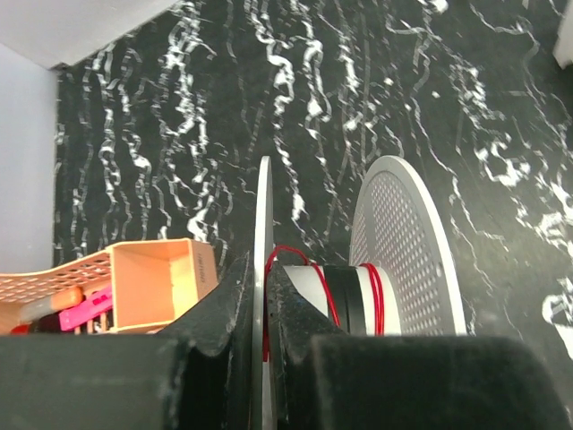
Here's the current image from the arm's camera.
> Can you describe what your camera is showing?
Dark gripper fingers are in front of a spool-like object with pale discs and red strands, on a dark surface with white veins, with an orange basket of small items to the left.
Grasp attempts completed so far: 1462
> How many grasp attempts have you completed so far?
1462 grasp attempts.
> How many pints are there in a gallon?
There are eight pints in a gallon.
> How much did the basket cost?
I can't tell from the image.
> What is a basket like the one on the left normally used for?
It is normally used for storing and carrying small items.
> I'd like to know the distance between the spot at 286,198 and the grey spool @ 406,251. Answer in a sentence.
Taking depth into account, the spot at 286,198 and the grey spool @ 406,251 are 25.5 cm apart.
